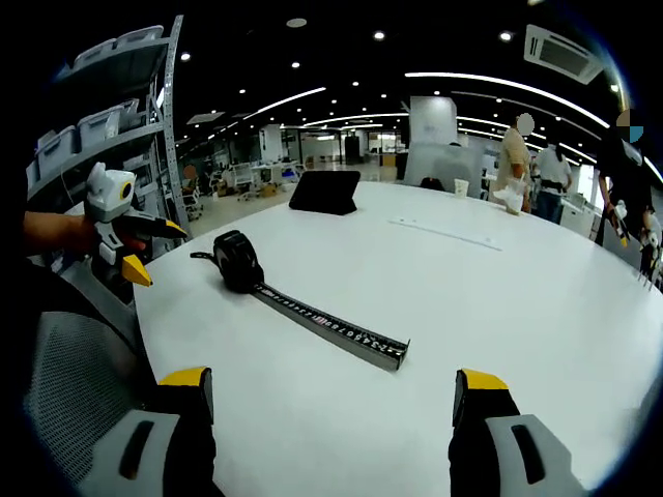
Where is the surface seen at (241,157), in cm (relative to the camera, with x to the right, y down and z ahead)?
(-250.4, -283.8, 506.1)

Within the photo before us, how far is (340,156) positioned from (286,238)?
4.867m

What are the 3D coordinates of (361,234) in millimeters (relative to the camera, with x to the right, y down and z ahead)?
(56, -60, 462)

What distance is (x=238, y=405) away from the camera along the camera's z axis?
0.518ft

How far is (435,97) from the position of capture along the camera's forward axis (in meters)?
3.375

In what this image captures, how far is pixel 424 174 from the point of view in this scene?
1.079 meters

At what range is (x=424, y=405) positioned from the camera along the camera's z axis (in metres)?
0.151

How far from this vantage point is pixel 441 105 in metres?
3.368

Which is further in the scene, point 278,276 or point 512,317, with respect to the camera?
point 278,276

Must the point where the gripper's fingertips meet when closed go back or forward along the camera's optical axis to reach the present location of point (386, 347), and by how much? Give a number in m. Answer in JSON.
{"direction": "forward", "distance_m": 0.077}

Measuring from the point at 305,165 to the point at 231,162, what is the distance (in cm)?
212.2

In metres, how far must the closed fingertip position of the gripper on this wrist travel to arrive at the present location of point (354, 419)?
0.074

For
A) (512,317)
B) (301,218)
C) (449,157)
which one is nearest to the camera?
(512,317)

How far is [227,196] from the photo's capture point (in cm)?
457.2

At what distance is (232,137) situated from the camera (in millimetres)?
4782

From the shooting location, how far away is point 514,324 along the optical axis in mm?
209

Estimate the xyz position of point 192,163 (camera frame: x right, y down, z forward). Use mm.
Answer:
(-3810, -2674, 4517)

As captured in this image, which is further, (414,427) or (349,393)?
(349,393)

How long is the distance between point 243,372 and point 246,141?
20.688 ft

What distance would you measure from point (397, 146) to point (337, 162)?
152.7 cm

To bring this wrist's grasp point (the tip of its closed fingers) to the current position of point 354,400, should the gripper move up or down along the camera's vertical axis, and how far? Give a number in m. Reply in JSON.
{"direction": "down", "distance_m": 0.059}

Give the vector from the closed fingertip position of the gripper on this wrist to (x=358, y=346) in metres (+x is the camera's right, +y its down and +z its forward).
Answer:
(0.021, 0.023, 0.086)

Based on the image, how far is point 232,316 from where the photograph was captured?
267 mm

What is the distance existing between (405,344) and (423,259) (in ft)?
0.663

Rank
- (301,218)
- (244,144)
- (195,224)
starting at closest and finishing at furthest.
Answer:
(301,218) < (195,224) < (244,144)

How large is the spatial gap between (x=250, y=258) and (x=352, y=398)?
9.31 inches

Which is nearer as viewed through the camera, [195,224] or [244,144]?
[195,224]
